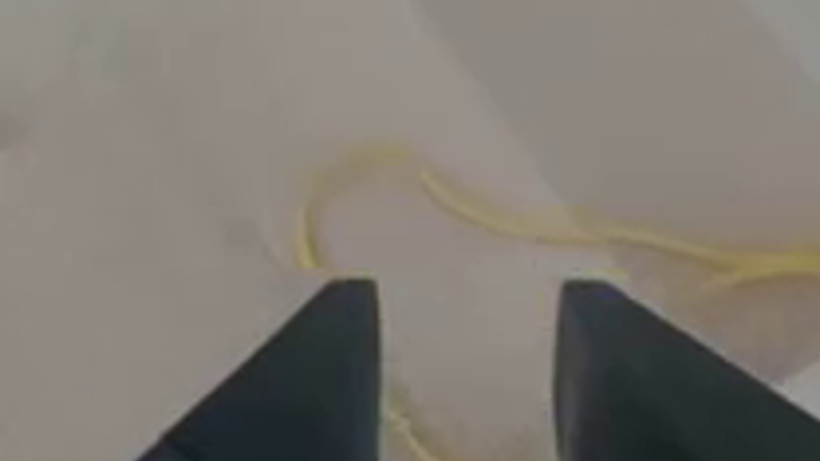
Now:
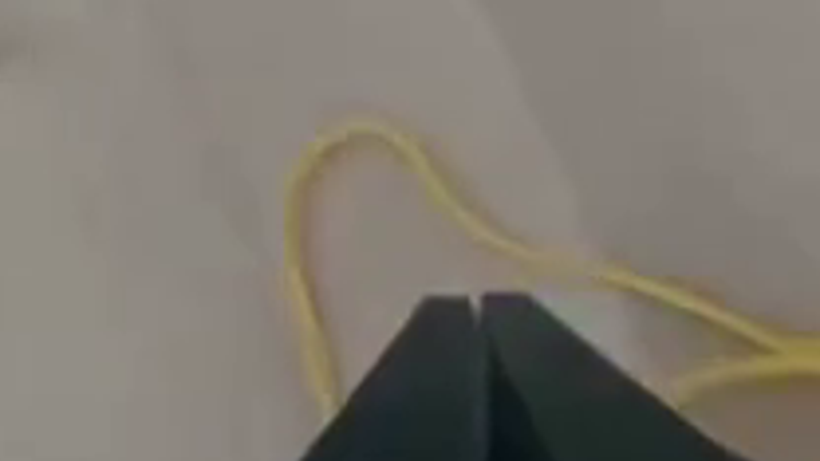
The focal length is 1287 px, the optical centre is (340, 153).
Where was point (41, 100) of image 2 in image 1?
[31, 172]
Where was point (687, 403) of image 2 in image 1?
[677, 320]
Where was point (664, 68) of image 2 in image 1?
[600, 61]
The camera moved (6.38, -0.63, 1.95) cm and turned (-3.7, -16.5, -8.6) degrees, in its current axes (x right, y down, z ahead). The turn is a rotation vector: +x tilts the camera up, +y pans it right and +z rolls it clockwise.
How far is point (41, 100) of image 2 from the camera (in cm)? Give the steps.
Match in image 1: (31, 172)
Lens distortion: small
Corrected for the turn = (31, 172) rotated by (3.7, 16.5, 8.6) degrees = (413, 71)
Disparity in x = 413 - 41 = 372 px
Pixels from centre = 413 - 340 = 73 px
Depth = (focal length * move right - pixels from centre * move ahead) / disparity = (1287 * 6.38 - 73 * 1.95) / 372 = (8211.06 - 142.35) / 372 = 8068.71 / 372 = 21.7 cm
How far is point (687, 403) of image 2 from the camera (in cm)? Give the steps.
Match in image 1: (677, 320)
Lens distortion: small
Corrected for the turn = (677, 320) rotated by (3.7, 16.5, 8.6) degrees = (1085, 336)
Disparity in x = 1085 - 687 = 398 px
Pixels from centre = 1085 - 340 = 745 px
Depth = (focal length * move right - pixels from centre * move ahead) / disparity = (1287 * 6.38 - 745 * 1.95) / 398 = (8211.06 - 1452.75) / 398 = 6758.31 / 398 = 17.0 cm
